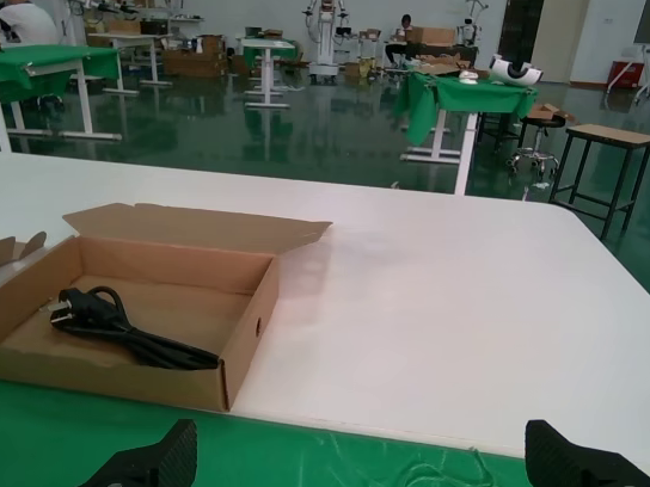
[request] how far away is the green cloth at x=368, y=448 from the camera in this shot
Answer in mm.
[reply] 365 millimeters
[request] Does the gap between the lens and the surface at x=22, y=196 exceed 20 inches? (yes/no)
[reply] yes
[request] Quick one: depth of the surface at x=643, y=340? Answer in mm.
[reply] 506 millimeters
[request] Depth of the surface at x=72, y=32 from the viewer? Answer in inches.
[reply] 208.0 inches
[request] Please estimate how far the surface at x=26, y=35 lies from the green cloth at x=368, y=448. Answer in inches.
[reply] 201.2 inches
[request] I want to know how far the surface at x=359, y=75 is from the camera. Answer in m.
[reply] 6.738 meters
